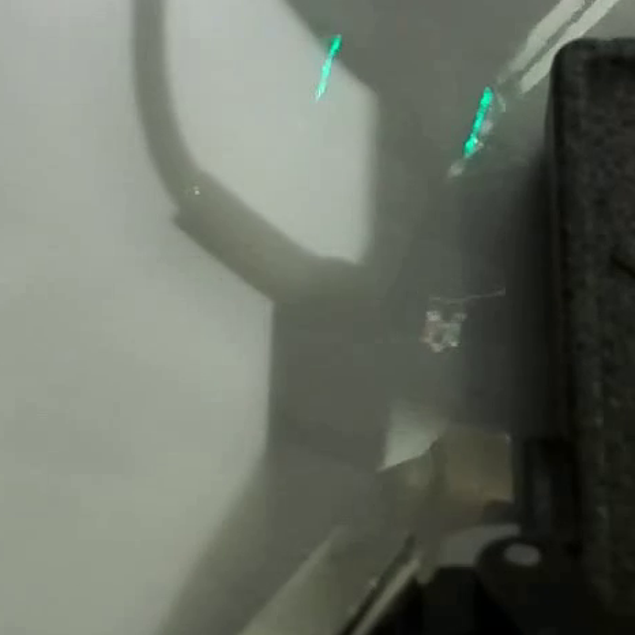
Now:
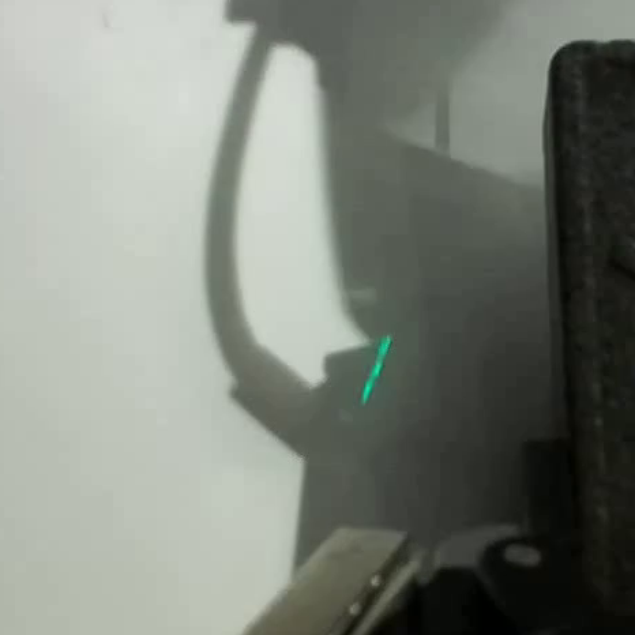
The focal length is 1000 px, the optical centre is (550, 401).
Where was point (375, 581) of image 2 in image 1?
on the gripper
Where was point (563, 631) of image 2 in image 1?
on the gripper
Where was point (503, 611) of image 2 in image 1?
on the gripper
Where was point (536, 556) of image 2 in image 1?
on the gripper
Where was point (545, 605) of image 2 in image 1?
on the gripper
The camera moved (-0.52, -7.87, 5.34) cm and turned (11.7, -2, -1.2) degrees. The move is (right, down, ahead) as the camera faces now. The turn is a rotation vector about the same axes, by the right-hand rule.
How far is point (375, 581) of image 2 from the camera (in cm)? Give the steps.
In image 1: it moves with the camera, so can't triangulate
Depth by eye ≈ 11.4 cm
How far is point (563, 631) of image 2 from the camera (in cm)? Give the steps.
In image 1: it moves with the camera, so can't triangulate
Depth by eye ≈ 10.2 cm
